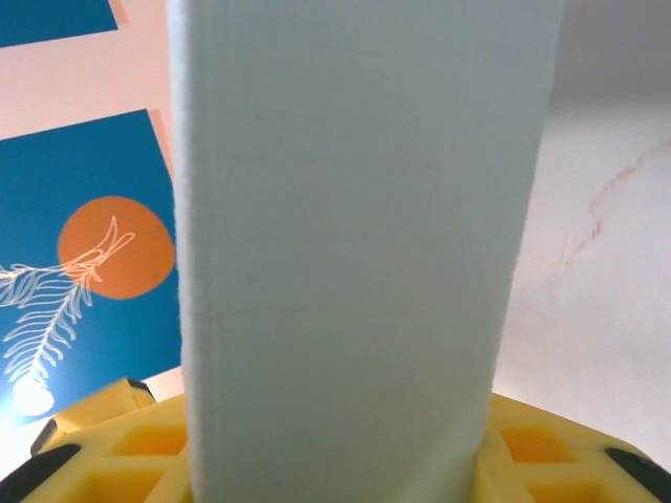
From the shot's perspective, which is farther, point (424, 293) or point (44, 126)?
point (44, 126)

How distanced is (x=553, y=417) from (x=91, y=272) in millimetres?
687

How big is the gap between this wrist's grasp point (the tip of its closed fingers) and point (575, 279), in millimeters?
97

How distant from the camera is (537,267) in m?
0.16

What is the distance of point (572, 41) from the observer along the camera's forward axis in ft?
0.38

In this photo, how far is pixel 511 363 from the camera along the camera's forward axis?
0.627 ft

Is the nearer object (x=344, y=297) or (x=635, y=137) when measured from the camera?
(x=344, y=297)

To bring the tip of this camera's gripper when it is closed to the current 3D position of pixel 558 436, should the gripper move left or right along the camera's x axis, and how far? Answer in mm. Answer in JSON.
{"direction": "right", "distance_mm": 34}

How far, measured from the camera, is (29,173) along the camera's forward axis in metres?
0.57

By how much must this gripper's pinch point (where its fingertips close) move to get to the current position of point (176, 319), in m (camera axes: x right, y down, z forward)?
(-0.263, 0.079, 0.592)

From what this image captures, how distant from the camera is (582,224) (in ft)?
0.43

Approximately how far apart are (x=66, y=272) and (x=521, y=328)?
65.0 cm

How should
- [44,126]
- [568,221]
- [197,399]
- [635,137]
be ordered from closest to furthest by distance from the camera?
[197,399] < [635,137] < [568,221] < [44,126]

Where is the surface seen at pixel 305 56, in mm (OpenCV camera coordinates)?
(-3, -23, 48)

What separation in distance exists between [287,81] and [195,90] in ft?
0.04

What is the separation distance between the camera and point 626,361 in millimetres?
132

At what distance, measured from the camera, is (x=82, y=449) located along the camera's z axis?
0.201ft

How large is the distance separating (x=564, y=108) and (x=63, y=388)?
0.77 m

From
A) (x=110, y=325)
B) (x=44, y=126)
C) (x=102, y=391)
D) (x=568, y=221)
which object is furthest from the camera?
(x=110, y=325)

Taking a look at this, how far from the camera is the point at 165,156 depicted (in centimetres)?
62.5

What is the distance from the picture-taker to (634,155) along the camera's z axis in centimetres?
10.9

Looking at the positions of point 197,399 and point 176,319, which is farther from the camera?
point 176,319

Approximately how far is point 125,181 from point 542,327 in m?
0.61

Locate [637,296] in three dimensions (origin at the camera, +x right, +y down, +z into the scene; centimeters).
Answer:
(9.1, 1.3, 12.2)

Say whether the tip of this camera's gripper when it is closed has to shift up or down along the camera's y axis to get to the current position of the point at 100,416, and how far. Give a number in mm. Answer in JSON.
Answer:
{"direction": "down", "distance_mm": 39}

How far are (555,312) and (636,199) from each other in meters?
0.06

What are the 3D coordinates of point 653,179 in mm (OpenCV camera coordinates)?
(84, -19, 107)
